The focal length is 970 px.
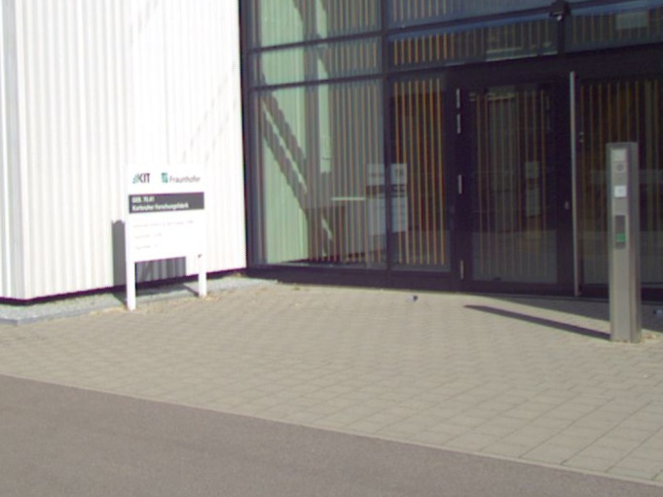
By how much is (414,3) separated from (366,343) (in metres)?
5.05

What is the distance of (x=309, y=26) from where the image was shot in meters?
14.3

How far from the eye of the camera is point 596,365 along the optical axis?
23.2 feet

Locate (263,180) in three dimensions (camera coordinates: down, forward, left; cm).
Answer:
(-90, 1329, 95)

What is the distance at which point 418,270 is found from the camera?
14.1 meters

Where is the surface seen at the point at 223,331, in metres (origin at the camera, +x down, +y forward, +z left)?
(0.71, 8.61, 0.97)

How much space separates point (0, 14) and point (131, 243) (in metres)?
2.75

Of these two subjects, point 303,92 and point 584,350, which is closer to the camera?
point 584,350

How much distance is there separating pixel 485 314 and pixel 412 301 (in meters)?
1.16

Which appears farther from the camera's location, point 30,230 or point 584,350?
point 30,230

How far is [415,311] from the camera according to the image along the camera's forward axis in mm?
9648

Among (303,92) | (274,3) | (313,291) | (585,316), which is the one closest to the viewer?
(585,316)

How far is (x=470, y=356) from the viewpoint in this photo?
739cm

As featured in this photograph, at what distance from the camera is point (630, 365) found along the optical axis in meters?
6.97

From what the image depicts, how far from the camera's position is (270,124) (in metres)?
13.4

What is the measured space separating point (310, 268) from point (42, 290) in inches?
200

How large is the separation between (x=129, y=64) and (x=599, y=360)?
639cm

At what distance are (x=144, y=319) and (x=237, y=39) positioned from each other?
4817 mm

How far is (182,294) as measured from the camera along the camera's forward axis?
11.3 metres

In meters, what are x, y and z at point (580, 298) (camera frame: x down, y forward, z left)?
(0.49, 10.76, -2.56)

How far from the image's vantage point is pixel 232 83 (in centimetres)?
1271

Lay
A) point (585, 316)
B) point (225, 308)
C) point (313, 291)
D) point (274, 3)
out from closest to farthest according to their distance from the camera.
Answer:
point (585, 316)
point (225, 308)
point (313, 291)
point (274, 3)

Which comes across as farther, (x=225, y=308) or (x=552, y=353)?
(x=225, y=308)
